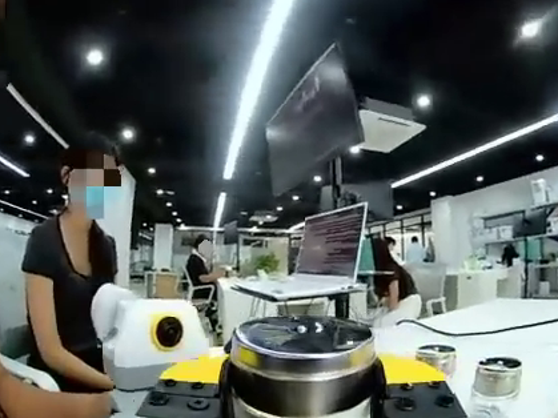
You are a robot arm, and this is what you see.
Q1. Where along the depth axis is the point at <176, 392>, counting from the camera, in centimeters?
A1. Somewhere near 6.6cm.

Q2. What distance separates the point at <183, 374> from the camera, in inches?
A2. I'd estimate 3.0in.

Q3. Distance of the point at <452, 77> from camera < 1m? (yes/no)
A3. No.

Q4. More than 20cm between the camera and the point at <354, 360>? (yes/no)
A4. No.

